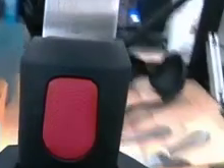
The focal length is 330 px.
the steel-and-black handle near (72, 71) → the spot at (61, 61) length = 4 mm
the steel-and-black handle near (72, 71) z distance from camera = 77 mm
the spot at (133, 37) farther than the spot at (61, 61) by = 703 mm
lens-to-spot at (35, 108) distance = 78 mm
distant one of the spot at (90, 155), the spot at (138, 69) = the spot at (138, 69)
